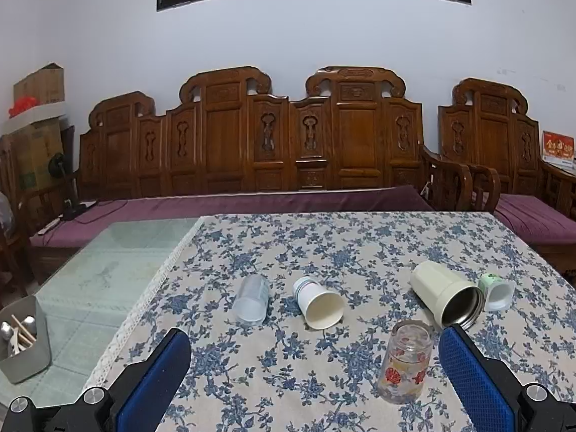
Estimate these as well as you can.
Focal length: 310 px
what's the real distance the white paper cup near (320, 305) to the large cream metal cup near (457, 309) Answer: Around 24.4 cm
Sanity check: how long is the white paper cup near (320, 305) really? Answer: Around 9.4 cm
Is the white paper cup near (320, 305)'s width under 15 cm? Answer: Yes
